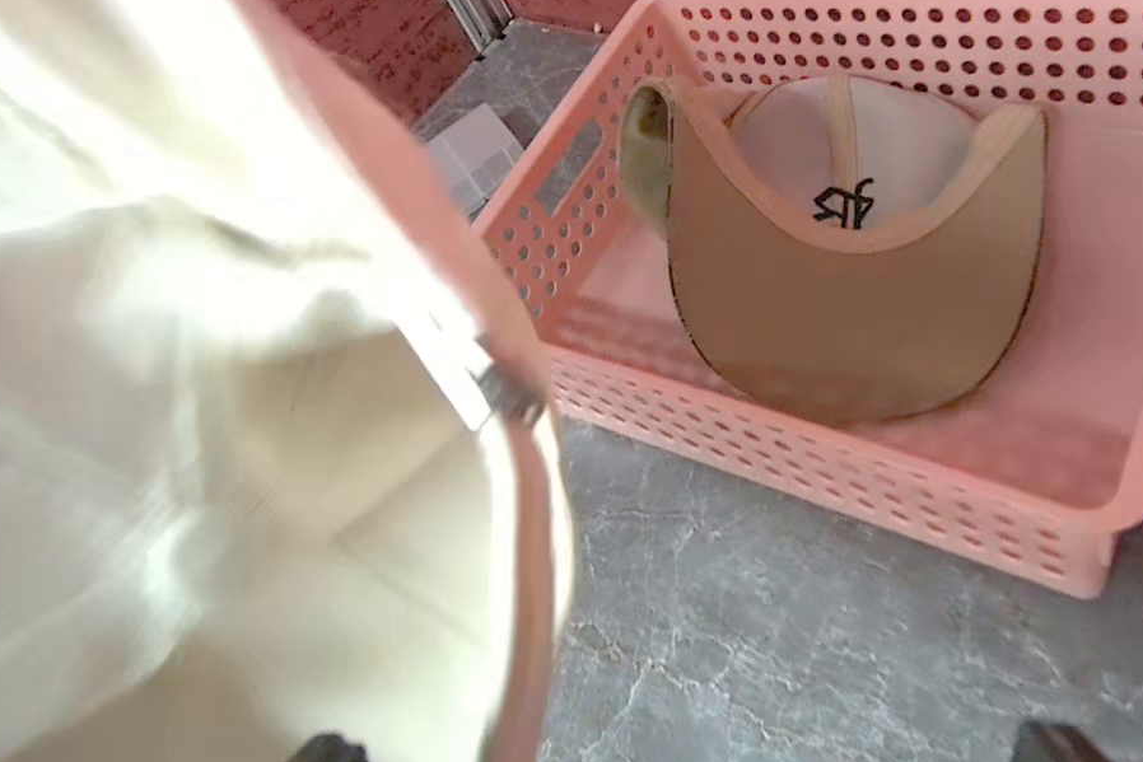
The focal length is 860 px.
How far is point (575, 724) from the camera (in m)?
0.368
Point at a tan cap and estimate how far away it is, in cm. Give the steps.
Pixel: (850, 300)
Edges: (668, 248), (1039, 248)
Apparent span = 1039 − 668 = 371 px
Actual span ≈ 16.7 cm
Distance from the camera = focal length × actual span ÷ apparent span = 860 × 16.7 ÷ 371 = 38.7 cm
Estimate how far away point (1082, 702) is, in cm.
30.7
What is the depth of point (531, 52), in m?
0.725
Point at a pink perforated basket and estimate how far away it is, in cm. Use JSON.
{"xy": [1079, 444], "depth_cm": 35.7}
